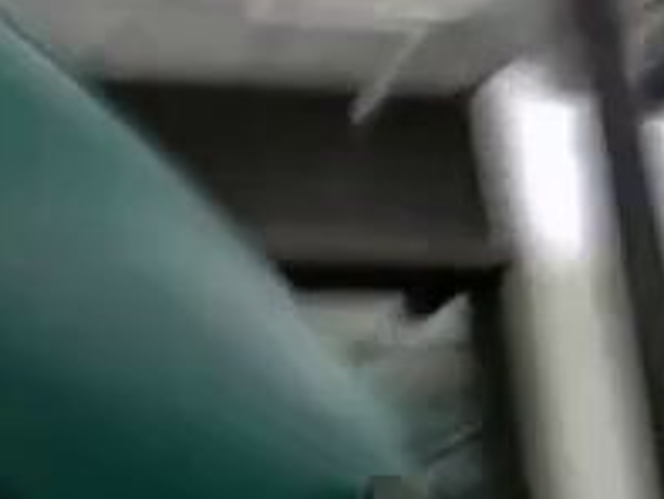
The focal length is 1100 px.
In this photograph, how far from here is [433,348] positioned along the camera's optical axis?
306.3 centimetres

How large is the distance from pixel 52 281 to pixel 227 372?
17 mm

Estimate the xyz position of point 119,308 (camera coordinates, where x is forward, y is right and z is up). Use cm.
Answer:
(8.5, -1.7, -0.5)

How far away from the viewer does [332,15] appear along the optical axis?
8.445 ft

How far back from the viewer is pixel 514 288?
286.8 centimetres

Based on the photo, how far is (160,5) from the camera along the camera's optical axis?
8.103 ft

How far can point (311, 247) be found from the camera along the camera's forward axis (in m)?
2.64

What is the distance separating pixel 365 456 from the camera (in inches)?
3.99

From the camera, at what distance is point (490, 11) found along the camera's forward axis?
8.563 ft

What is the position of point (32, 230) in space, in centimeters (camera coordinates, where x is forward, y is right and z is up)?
(8.3, -2.3, 0.2)

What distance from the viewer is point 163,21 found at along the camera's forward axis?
99.53 inches

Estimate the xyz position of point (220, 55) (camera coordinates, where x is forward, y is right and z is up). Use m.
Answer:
(2.654, -0.277, 0.461)

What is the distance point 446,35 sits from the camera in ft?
8.77
